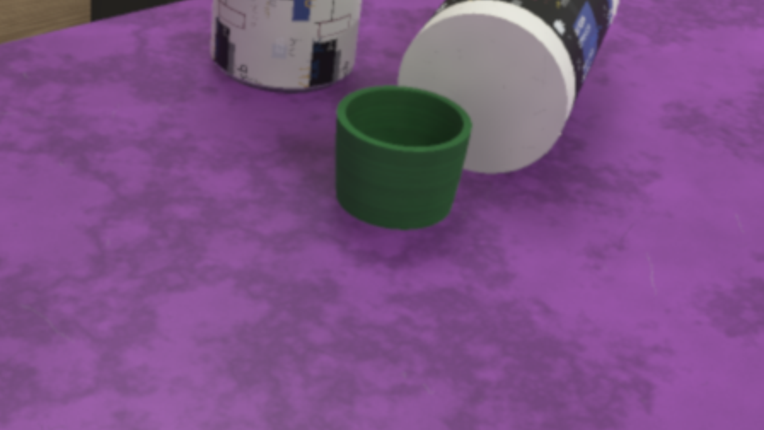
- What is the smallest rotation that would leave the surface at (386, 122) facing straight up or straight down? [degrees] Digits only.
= 86
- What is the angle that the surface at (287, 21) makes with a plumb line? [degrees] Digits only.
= 0
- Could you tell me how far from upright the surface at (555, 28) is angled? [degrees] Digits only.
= 52
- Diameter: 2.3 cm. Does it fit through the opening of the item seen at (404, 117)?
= yes
